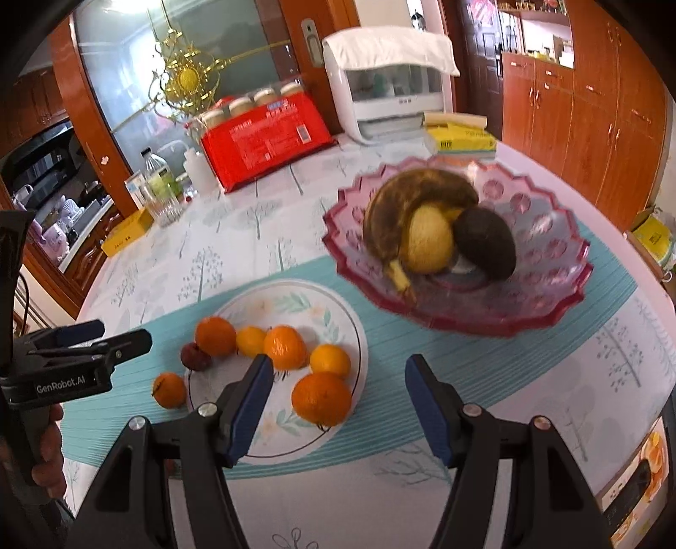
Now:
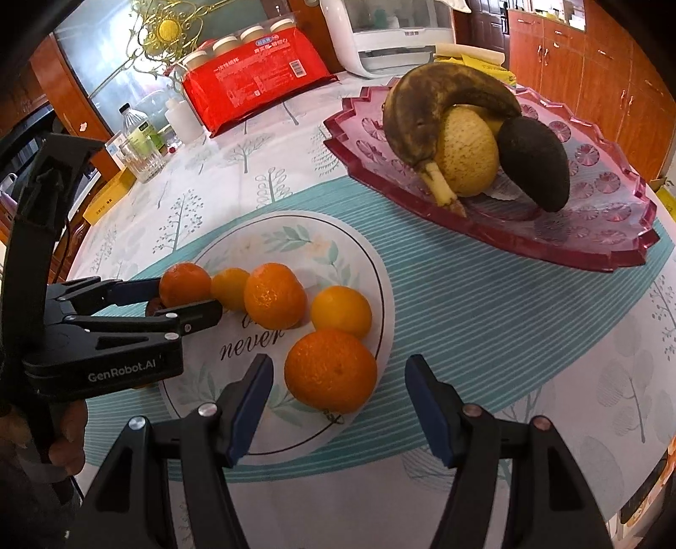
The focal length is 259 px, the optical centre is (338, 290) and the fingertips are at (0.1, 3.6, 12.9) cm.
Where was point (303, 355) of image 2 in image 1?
[303, 386]
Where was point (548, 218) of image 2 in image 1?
[497, 285]
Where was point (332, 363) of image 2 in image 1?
[321, 391]
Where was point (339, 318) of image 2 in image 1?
[328, 364]
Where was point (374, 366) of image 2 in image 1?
[351, 397]
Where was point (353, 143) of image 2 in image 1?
[343, 237]
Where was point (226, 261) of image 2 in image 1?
[245, 317]
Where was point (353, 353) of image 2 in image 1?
[336, 387]
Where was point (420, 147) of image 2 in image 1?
[385, 251]
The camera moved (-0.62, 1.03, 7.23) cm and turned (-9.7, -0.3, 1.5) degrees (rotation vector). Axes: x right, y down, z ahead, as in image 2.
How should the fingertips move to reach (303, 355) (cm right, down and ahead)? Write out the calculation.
Match in image 1: (303, 386)
Lens distortion: too large to triangulate
Estimated depth ≈ 11.4 cm
Right of the camera = (x − centre x) × depth / focal length = (303 − 338) × 11.4 / 259 = -1.5 cm
Down from the camera = (y − centre y) × depth / focal length = (355 − 290) × 11.4 / 259 = 2.9 cm
Offset = (right, down, depth) − fingertips = (-1.5, 2.9, 11.4) − (0.1, 3.6, 12.9) = (-1.6, -0.7, -1.5) cm
Between the fingers? maybe
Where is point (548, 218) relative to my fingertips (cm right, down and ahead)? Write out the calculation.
Match in image 1: (497, 285)
Lens distortion: too large to triangulate
Estimated depth ≈ 15.1 cm
Right of the camera ≈ 16.9 cm
Down from the camera ≈ -5.8 cm
Offset = (right, down, depth) − fingertips = (16.9, -5.8, 15.1) − (0.1, 3.6, 12.9) = (16.8, -9.4, 2.2) cm
Between the fingers? no
